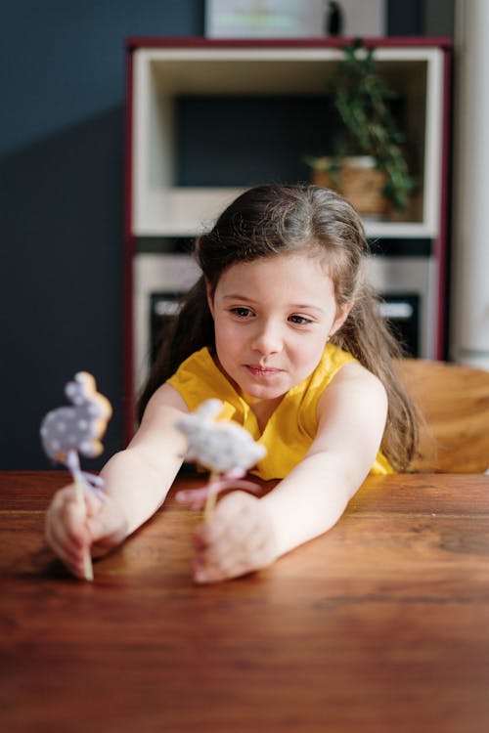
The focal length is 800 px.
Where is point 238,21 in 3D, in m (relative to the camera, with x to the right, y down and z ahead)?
(-0.02, -1.20, 2.79)

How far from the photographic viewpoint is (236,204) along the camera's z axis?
115cm

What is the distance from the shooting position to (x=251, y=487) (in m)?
0.85

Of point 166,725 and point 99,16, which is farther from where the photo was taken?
point 99,16

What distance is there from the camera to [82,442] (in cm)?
63

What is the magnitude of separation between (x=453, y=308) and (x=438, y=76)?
678 mm

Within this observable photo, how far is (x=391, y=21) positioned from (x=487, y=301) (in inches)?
45.6

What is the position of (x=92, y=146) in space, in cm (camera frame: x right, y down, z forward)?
(-56, -81, 295)

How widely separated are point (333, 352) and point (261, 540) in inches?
24.1

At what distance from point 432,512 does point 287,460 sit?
1.11 feet

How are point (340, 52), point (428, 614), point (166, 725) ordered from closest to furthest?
1. point (166, 725)
2. point (428, 614)
3. point (340, 52)

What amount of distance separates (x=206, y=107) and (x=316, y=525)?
2401mm

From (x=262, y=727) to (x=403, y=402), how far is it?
90cm

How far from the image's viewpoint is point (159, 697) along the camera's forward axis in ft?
1.52

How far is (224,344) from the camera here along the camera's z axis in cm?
103

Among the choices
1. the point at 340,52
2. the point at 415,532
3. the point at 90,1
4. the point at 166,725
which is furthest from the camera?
the point at 90,1

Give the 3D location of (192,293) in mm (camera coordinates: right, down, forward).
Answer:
(-88, -122, 1339)

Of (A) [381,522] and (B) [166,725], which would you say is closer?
(B) [166,725]

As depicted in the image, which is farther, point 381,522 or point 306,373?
point 306,373

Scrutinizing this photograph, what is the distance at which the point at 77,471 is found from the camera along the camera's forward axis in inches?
25.8

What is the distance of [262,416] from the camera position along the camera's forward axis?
3.98 feet

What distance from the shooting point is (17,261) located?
3.01 metres

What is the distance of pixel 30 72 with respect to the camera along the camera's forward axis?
294cm
